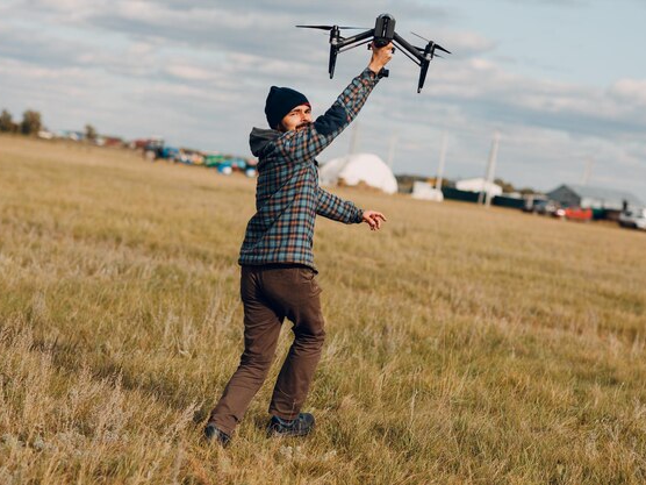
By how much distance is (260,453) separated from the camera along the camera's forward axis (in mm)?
4182

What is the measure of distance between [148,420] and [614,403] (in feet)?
11.9

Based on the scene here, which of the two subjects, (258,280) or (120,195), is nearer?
(258,280)

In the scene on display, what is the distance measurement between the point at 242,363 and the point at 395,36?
6.26ft

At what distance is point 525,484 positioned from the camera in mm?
4289

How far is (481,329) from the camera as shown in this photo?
8574mm

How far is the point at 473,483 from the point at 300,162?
75.1 inches

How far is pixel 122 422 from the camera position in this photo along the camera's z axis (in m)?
4.16

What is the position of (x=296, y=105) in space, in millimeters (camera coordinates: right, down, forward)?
(-137, -721, 4298)

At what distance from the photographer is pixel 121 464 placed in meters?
3.62

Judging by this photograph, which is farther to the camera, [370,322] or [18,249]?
[18,249]

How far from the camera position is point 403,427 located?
489 centimetres

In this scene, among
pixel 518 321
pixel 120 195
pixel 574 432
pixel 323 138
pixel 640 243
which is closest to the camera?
pixel 323 138

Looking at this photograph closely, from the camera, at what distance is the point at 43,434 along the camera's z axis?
397 cm

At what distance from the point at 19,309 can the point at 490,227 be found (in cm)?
3038

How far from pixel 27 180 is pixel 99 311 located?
2028cm

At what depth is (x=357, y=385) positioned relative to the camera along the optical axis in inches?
226

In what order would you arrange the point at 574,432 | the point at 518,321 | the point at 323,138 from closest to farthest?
the point at 323,138, the point at 574,432, the point at 518,321

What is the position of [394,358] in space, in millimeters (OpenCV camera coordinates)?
(572, 930, 6535)

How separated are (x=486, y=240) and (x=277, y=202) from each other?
2179 centimetres

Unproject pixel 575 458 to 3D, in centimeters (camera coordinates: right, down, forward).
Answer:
(148, 127, 478)

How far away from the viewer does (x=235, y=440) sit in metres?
4.32

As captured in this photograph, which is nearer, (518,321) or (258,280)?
(258,280)
